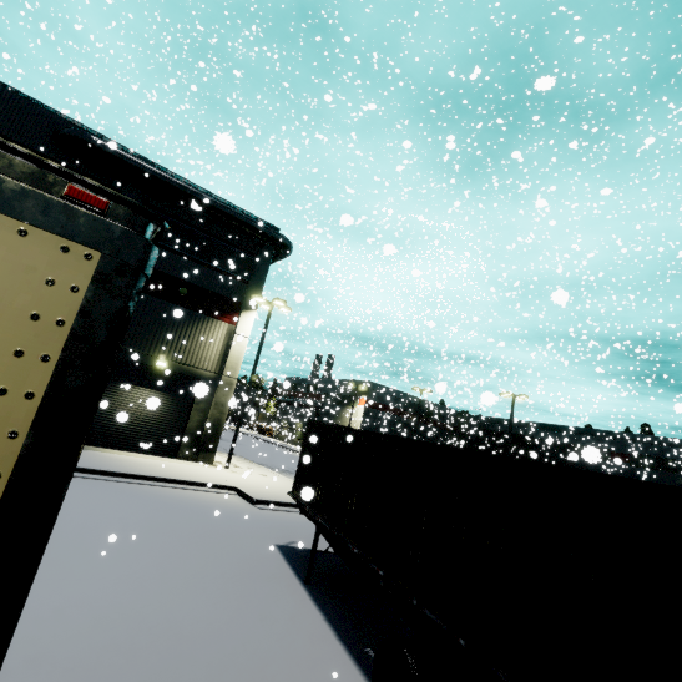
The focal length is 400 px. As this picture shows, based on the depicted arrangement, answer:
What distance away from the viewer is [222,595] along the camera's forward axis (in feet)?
25.9

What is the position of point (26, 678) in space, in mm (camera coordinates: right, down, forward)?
(-3592, 3839, 4647)

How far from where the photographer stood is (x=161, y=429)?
2136 centimetres

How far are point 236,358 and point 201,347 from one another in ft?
6.95

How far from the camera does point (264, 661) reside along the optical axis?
242 inches

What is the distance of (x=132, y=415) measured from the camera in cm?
2056

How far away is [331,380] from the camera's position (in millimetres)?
61416

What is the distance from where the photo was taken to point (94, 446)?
19.5 meters

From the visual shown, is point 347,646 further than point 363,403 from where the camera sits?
No

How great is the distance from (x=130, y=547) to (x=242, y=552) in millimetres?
2743

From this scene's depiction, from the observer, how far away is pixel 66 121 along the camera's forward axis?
18862 millimetres

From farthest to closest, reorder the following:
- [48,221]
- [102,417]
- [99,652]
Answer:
[102,417]
[99,652]
[48,221]

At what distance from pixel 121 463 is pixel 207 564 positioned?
979 cm

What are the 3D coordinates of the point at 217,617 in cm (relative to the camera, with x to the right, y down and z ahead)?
(-213, 472, 702)

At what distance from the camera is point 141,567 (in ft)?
26.8

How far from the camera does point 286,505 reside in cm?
1692

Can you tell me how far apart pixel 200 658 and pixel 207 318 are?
18819 mm

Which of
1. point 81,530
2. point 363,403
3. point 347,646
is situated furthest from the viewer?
point 363,403

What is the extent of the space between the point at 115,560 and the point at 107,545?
828mm

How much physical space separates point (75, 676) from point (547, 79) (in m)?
7.63

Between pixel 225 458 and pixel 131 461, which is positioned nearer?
pixel 131 461

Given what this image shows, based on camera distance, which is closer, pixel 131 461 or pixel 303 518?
pixel 303 518

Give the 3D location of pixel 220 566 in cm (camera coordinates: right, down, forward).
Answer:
(-276, 509, 923)
